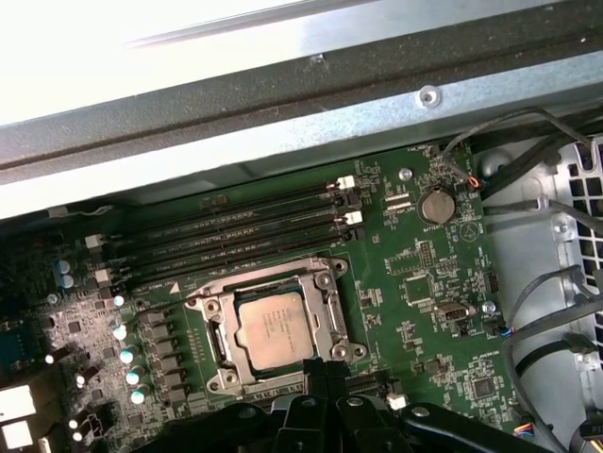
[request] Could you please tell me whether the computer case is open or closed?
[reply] The computer case is open, leaving its inside exposed.
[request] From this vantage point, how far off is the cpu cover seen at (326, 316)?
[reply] Approximately 22.7 cm.
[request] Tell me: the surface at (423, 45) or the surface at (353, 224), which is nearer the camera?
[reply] The surface at (423, 45).
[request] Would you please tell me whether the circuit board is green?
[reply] Yes, it is green.
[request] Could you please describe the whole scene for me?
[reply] The photo looks down into an open metal computer case holding a green circuit board. A processor sits in a metal-framed socket near the middle, with long dark slots above it and a round coin-cell battery to the right. Dark cables run along the right side, and a black gripper reaches in from the bottom edge.
